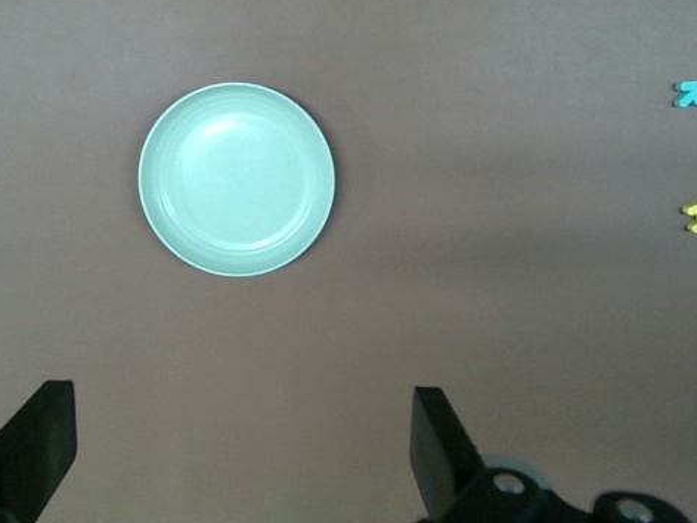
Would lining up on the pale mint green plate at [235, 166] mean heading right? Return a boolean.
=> false
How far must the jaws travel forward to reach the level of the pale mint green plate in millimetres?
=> 443 mm
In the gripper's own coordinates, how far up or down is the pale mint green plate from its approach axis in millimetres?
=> 57 mm up
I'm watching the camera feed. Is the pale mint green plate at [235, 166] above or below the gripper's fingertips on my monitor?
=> above
